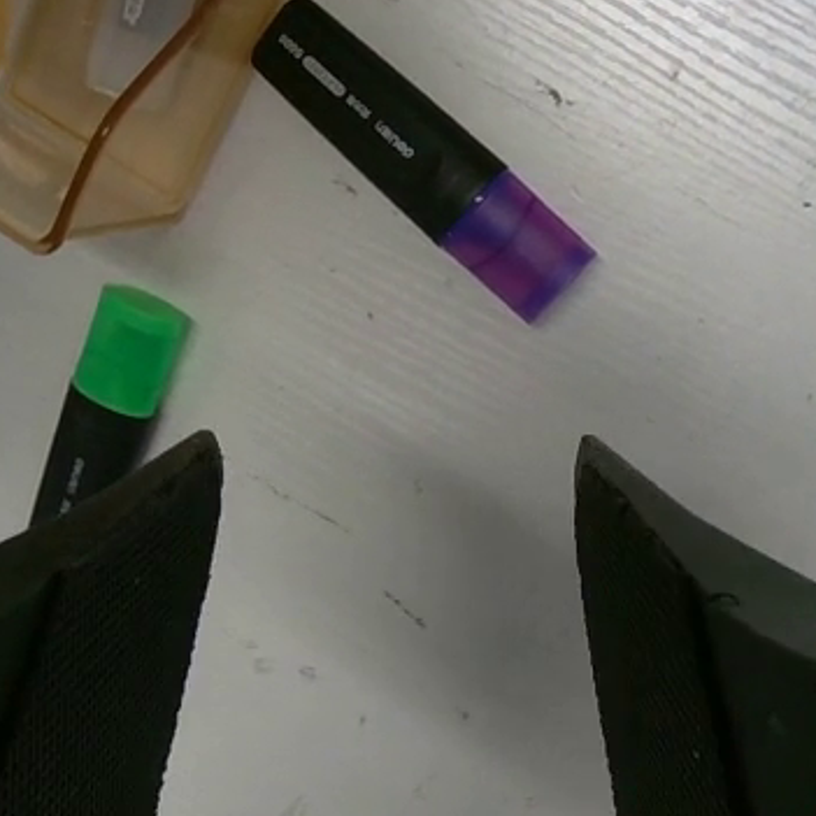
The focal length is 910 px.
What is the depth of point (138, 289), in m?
0.27
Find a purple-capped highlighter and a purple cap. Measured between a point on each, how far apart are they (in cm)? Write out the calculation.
Purple-capped highlighter: pixel (435, 170), depth: about 23.3 cm
Purple cap: pixel (507, 240), depth: about 23.2 cm
Gap across the image: about 2.6 cm
Depth gap = 23.3 - 23.2 = 0.1 cm
Total distance = sqrt(gap across the image^2 + depth gap^2) = sqrt(2.6^2 + 0.1^2) = 2.6 cm
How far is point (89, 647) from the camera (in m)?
0.09
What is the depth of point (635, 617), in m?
0.10
